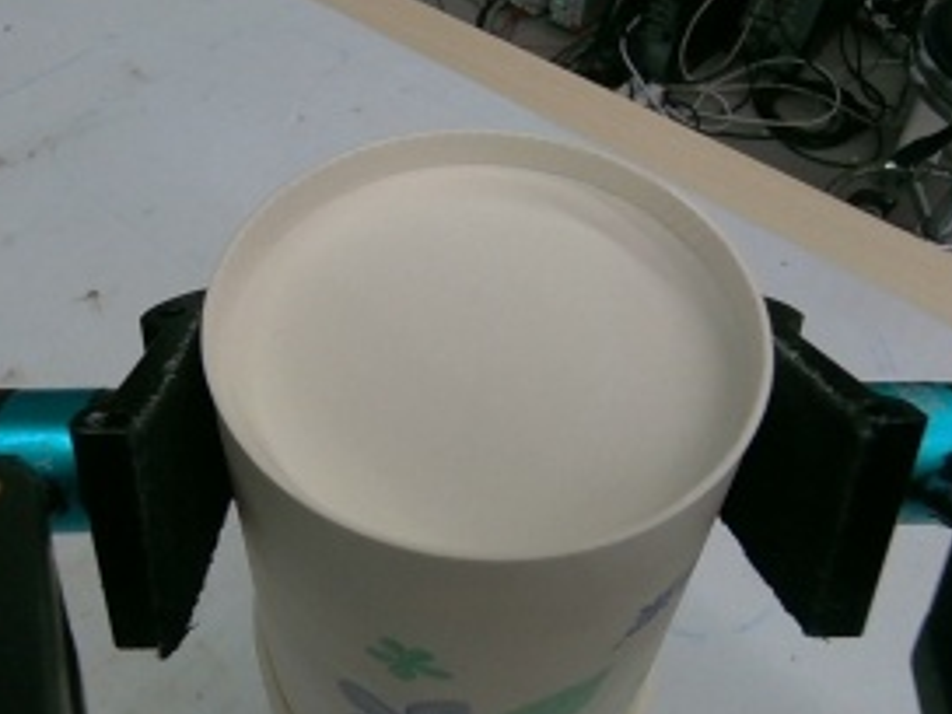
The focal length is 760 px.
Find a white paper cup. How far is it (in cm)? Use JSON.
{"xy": [488, 351], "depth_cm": 8.7}
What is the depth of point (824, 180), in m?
1.397
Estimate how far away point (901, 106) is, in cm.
148.7
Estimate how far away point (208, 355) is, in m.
0.083
